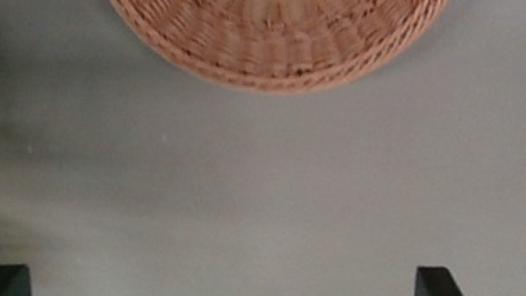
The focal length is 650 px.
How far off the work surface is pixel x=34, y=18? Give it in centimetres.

It's 0.0 centimeters up.

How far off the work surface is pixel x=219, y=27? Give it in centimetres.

Its height is 2.2 centimeters.

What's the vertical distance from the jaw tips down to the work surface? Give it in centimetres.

The tips are 39.9 centimeters up.

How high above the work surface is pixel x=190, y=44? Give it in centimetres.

It's 4.3 centimeters up.

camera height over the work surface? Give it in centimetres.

It's 53.1 centimeters up.

